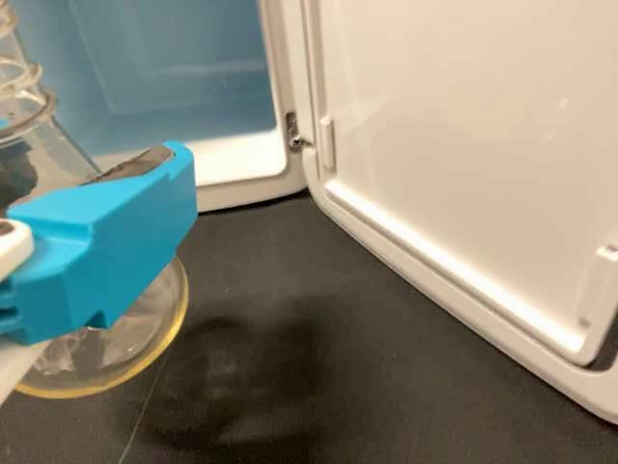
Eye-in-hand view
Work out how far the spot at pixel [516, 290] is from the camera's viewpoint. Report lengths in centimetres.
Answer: 20.0 centimetres
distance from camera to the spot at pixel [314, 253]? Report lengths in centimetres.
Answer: 30.7 centimetres
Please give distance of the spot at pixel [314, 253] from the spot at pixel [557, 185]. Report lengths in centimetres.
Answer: 17.4 centimetres
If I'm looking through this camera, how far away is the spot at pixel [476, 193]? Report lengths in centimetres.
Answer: 19.8 centimetres
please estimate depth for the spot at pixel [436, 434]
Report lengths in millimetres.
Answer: 194 millimetres
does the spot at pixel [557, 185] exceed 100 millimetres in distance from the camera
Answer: Yes
